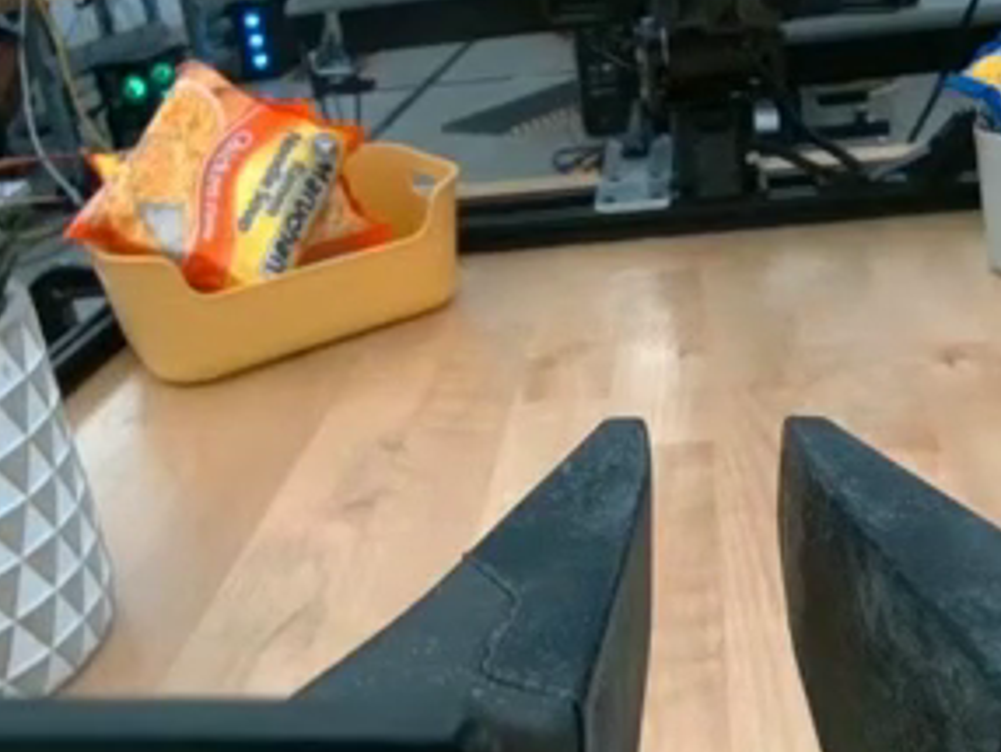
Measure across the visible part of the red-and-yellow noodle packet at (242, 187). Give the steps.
Actual size: about 11.4 cm
Endpoints: (201, 290), (276, 105)
Size in pixels = sqrt((276 - 201)^2 + (290 - 105)^2) = 200 px
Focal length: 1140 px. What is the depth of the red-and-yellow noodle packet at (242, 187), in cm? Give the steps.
Distance from the camera = focal length * actual size / size in pixels = 1140 * 11.4 / 200 = 65.0 cm
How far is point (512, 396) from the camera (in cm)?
55.0
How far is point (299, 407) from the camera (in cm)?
56.8
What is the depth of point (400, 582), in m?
0.417
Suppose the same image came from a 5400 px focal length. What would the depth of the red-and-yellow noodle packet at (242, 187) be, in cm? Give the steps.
Distance from the camera = focal length * actual size / size in pixels = 5400 * 11.4 / 200 = 307.8 cm
